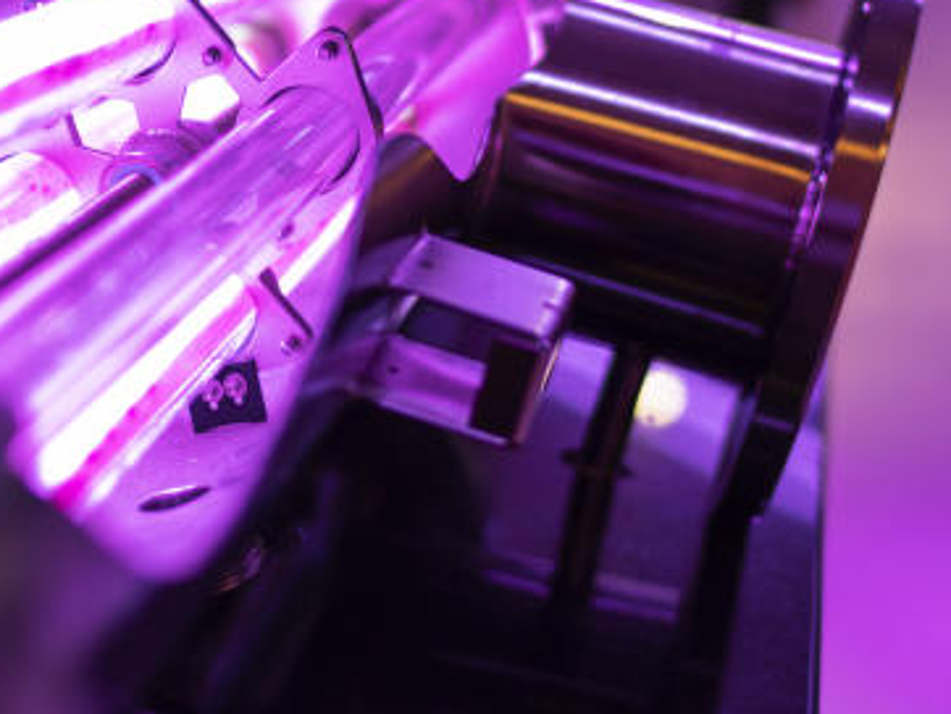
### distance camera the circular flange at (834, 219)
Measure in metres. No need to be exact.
0.98

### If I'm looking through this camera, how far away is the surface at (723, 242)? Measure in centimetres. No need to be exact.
100

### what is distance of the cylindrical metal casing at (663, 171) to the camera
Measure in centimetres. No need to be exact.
101

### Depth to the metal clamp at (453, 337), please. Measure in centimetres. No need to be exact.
89

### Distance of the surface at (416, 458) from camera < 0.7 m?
no

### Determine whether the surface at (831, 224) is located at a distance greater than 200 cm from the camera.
no

